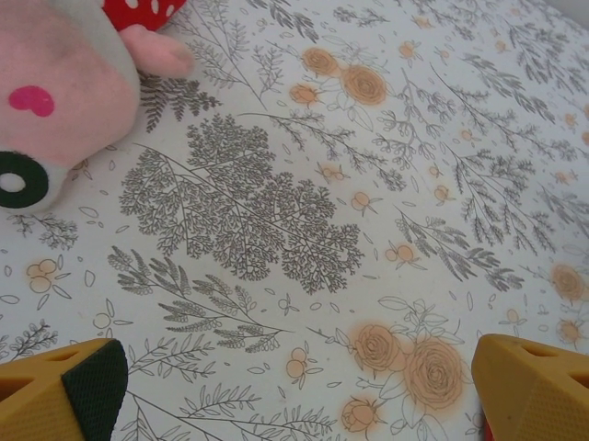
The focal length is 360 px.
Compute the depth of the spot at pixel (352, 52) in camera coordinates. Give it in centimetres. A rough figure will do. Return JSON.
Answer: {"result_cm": 31}
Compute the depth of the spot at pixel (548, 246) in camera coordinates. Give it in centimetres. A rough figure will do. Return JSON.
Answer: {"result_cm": 28}
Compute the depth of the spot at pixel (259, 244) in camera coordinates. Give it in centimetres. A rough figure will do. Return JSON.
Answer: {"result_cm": 23}
